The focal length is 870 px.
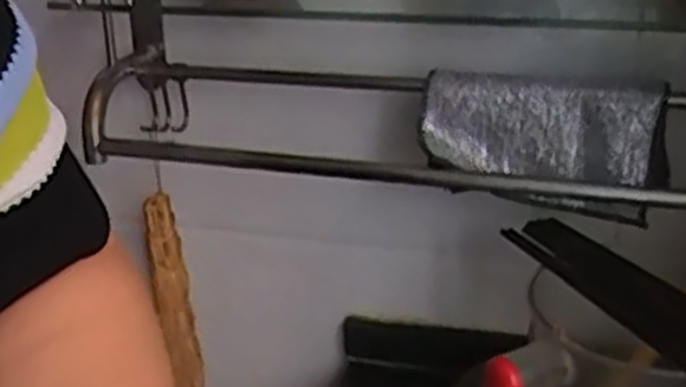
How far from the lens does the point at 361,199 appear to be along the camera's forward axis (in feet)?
2.401

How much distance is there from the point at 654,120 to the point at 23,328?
17.45 inches

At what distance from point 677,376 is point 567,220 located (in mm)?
179

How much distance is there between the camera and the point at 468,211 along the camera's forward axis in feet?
2.381

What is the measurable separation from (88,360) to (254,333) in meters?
0.502

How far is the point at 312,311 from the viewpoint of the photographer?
31.42 inches

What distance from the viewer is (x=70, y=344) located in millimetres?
303

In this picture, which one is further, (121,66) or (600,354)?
(121,66)

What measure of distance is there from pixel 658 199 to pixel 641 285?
0.065m

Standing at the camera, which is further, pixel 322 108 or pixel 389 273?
pixel 389 273

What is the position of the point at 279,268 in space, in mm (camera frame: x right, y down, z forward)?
(-57, 67, 776)

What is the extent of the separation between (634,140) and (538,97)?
0.072 meters

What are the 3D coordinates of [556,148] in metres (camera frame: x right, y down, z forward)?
(0.154, -0.032, 0.624)

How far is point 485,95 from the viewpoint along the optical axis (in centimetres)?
62.8

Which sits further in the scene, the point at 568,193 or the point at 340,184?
the point at 340,184

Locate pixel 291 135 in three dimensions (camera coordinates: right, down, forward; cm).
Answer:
(-4.2, -4.7, 70.8)

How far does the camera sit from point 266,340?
0.801 m

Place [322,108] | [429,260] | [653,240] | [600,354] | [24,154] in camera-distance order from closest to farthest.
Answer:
1. [24,154]
2. [600,354]
3. [653,240]
4. [322,108]
5. [429,260]

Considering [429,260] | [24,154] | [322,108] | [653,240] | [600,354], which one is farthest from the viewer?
[429,260]

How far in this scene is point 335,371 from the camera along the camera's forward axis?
81.6 cm

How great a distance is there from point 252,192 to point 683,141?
0.342 meters

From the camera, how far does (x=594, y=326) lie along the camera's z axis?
0.555 m

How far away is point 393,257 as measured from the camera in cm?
77.3
